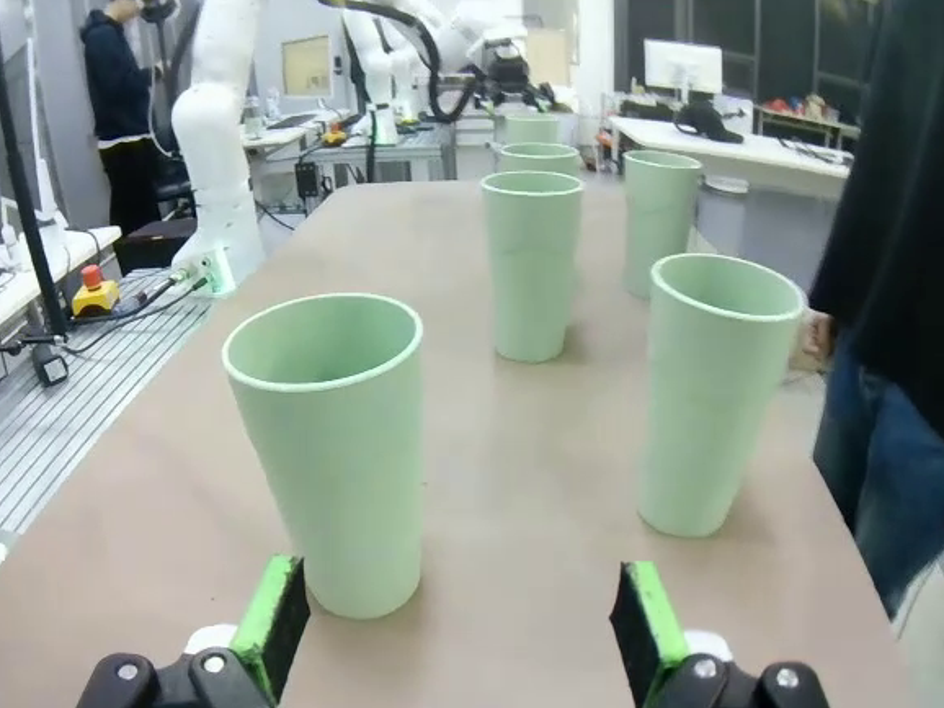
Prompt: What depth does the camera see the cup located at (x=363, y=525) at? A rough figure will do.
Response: 0.27 m.

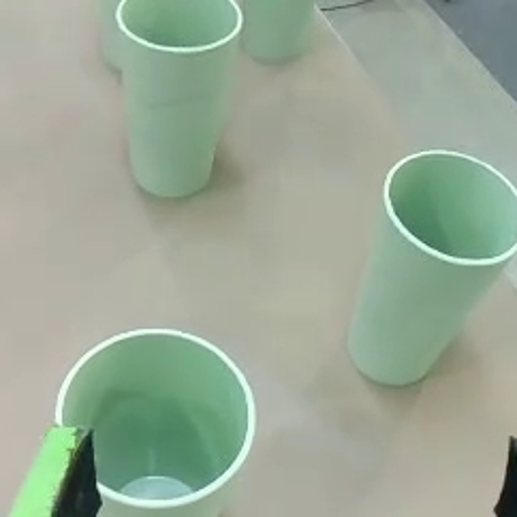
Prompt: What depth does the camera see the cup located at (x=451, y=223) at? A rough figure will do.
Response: 0.48 m.

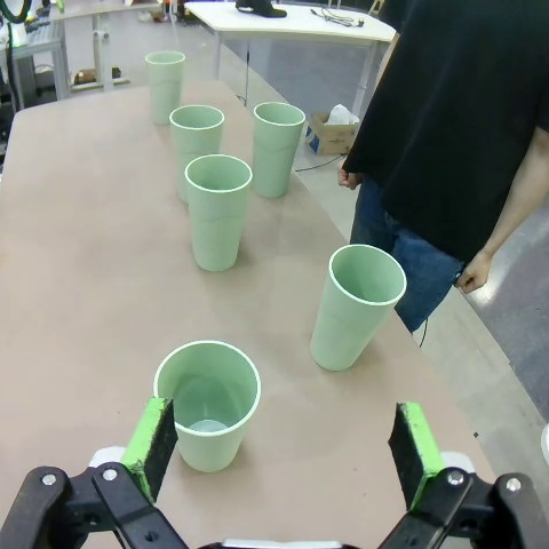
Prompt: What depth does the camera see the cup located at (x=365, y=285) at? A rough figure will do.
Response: 0.48 m.

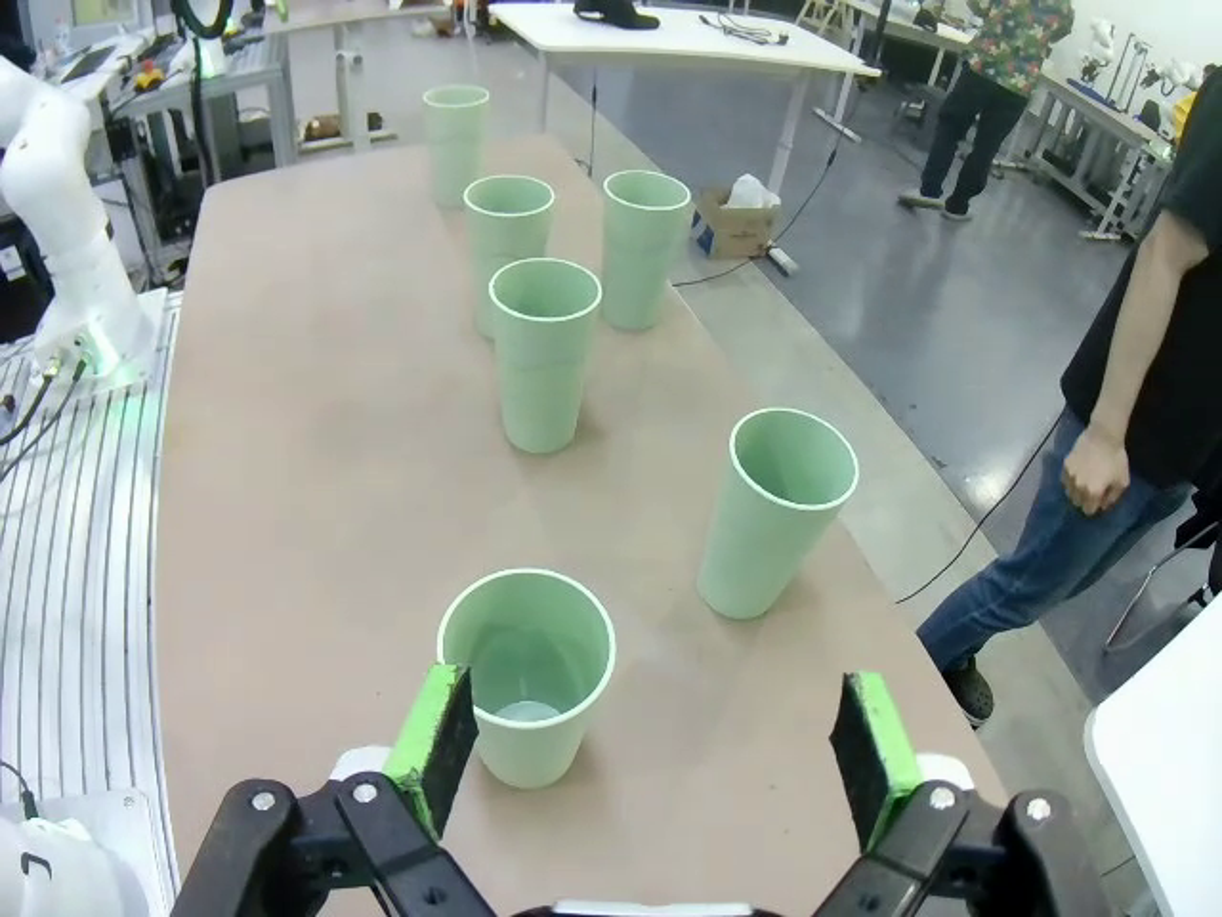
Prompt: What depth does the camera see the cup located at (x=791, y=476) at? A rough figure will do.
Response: 0.48 m.

